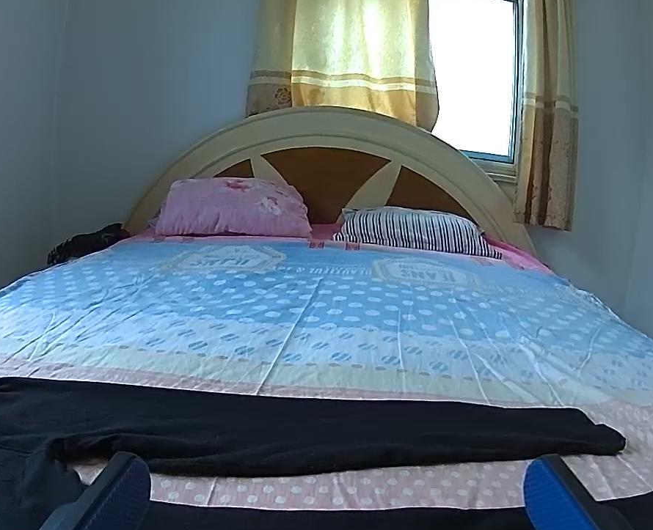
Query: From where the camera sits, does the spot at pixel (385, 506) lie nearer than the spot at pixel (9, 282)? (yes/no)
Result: Yes
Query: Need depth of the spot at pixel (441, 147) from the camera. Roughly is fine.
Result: ~6 ft
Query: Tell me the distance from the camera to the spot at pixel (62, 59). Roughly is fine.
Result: ~7 ft
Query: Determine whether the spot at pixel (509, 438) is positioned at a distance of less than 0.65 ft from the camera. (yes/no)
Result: No
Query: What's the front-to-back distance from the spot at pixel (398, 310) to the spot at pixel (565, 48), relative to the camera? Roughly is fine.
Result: ~3 ft
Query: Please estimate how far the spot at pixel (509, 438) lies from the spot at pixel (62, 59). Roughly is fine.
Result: ~9 ft
